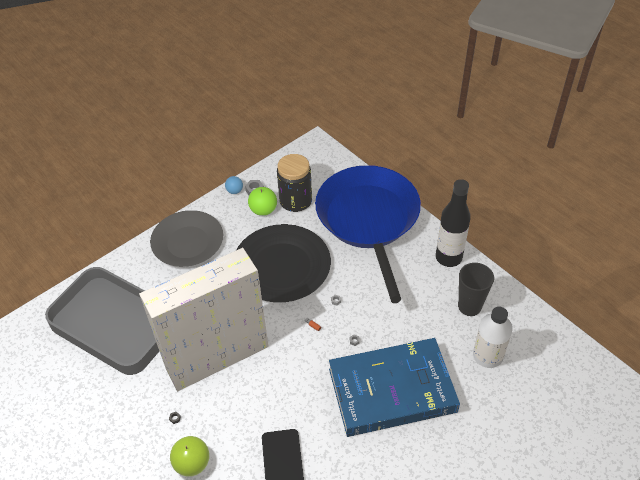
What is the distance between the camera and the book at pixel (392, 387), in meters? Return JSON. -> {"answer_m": 1.47}
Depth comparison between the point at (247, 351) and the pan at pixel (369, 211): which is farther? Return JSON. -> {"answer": "pan at pixel (369, 211)"}
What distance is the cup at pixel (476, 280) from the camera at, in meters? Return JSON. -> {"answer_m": 1.60}
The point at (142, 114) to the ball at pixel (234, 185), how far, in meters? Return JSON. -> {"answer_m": 1.54}
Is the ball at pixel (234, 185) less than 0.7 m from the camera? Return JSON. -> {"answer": false}
